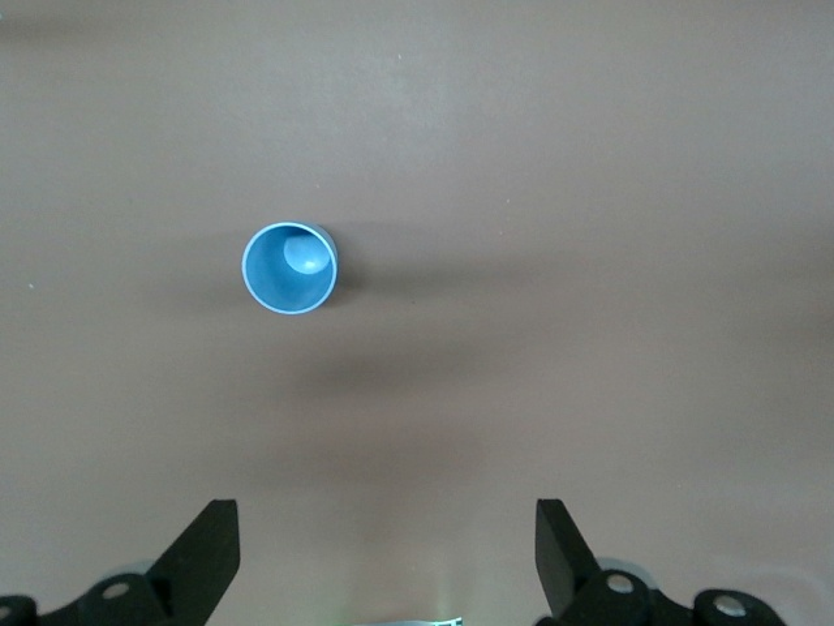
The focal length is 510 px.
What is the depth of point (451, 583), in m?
0.678
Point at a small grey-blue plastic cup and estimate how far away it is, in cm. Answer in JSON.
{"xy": [291, 260], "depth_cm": 52.7}
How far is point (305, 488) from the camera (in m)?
0.617
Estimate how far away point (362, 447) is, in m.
0.605
